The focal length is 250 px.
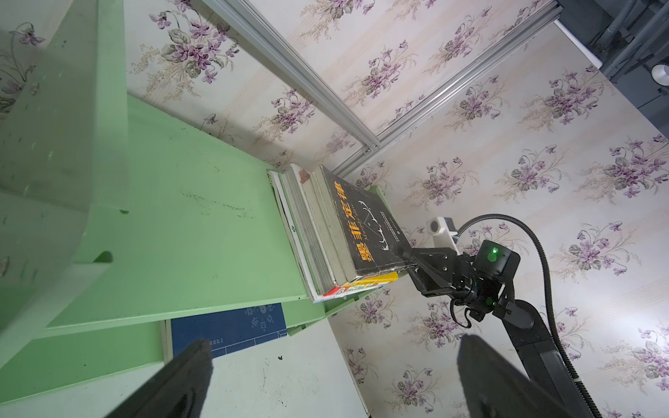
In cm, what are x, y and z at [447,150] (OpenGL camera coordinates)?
(34.1, 16.6, -76.1)

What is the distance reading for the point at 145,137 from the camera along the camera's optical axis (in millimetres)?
235

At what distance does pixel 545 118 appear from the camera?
2.170 ft

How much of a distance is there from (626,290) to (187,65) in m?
0.992

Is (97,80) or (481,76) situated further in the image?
(481,76)

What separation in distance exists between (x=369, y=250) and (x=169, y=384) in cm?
29.4

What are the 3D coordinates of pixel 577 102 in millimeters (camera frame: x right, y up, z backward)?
(617, 253, -633)

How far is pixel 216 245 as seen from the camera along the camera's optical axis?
0.779 feet

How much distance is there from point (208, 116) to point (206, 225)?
33.2cm

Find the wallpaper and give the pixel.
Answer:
(665, 350)

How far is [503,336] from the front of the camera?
2.209 feet

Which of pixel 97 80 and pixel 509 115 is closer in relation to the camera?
pixel 97 80

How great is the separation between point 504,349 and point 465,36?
2.488 ft

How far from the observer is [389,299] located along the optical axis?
2.667 feet

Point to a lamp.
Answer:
[666,73]

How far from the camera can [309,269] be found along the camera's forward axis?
12.68 inches

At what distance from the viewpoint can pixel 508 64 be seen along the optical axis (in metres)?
0.702

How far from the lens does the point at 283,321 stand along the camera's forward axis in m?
0.440
